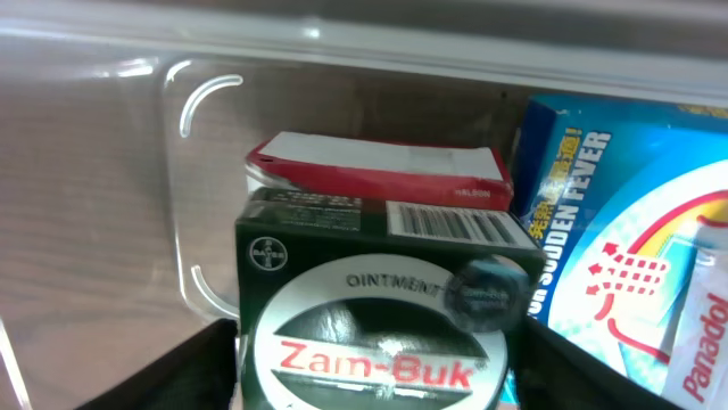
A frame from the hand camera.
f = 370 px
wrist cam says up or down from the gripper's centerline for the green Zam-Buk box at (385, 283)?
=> up
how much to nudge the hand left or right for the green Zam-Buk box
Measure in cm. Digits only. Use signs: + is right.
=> 0.5
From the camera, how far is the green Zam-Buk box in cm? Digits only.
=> 7.3
